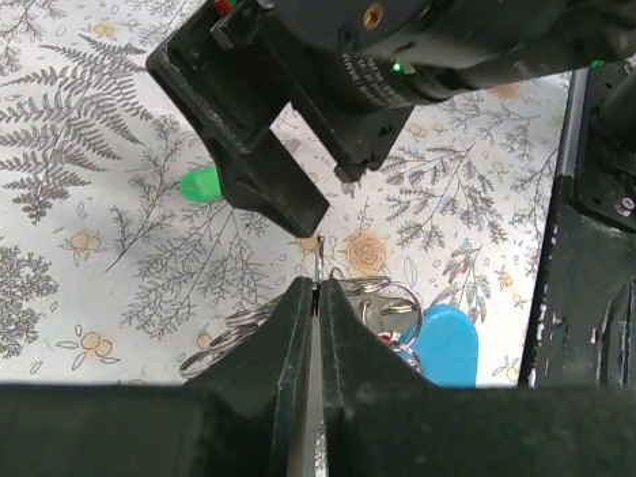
What's farther from the viewpoint: the point at (228, 63) or the point at (299, 337)?
Answer: point at (228, 63)
camera to the point at (78, 343) longer than camera to the point at (137, 87)? Yes or no?
Answer: no
Measure the point at (167, 82) to the point at (78, 343), straight line. (Unit: cm) Just the number.
Answer: 15.6
Camera-to-point at (71, 26) range (cm)? Just the number.
Answer: 38.0
Need depth of the point at (167, 82) from the camera. (Unit: cm) Just the number.
Answer: 19.1
How far is the point at (177, 366) from where the picture was taken (cm)? Just the number.
Answer: 28.1
Between the point at (299, 337) and the point at (228, 63), how far is it (cm)? Just the number.
Answer: 13.1
What's the spatial distance between the point at (177, 366) and the point at (71, 26) (cm)? Just the number.
Answer: 26.4
